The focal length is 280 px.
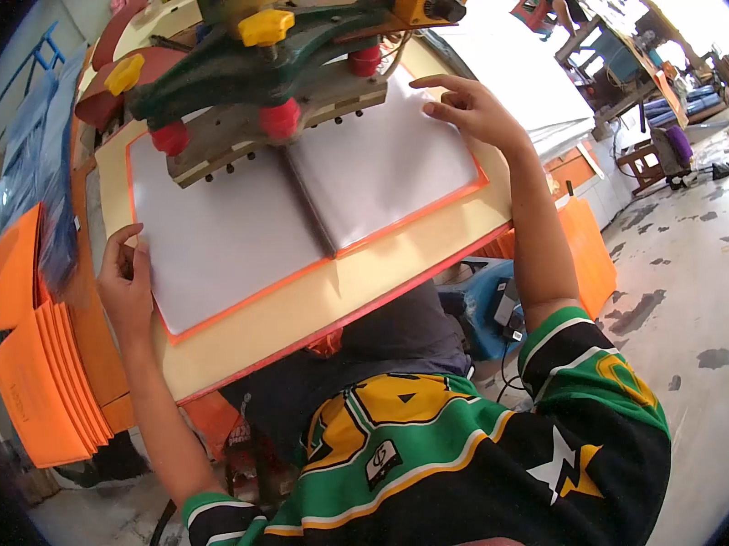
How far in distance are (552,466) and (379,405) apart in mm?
237

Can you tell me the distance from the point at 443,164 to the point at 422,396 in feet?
1.003

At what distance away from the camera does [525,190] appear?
31.9 cm

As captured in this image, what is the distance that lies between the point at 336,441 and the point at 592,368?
12.41 inches

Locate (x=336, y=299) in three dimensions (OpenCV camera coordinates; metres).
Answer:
(-0.033, 0.031, 0.325)

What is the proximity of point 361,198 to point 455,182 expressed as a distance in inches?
5.02

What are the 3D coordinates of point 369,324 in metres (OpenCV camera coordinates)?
(0.009, 0.093, 0.504)

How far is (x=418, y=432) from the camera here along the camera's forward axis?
25.6 cm

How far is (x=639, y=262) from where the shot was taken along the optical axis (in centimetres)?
73.8

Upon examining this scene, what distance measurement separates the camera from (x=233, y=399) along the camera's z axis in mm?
560

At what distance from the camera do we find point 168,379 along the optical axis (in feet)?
0.960

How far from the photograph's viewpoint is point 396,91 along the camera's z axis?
353mm

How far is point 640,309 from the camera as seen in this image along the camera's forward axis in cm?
52.1

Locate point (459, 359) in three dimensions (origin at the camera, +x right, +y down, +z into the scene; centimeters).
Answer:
(18.0, 16.6, 49.3)

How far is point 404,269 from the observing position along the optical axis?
1.121 ft

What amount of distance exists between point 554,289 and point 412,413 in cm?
25.4

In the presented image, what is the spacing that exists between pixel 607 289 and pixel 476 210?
0.761 m

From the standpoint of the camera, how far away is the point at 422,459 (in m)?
0.215
